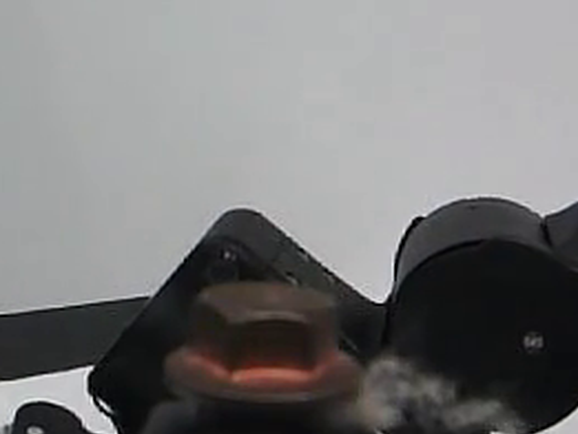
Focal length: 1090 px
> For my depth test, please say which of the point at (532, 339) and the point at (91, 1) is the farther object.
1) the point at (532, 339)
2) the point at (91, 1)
2) the point at (91, 1)
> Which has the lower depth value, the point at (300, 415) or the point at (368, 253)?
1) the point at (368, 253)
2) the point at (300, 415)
2) the point at (300, 415)
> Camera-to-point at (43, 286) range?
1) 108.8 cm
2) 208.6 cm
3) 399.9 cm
1) 108.8 cm
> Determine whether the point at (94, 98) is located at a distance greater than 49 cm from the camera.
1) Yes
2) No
1) Yes
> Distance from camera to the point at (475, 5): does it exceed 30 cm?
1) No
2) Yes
2) Yes
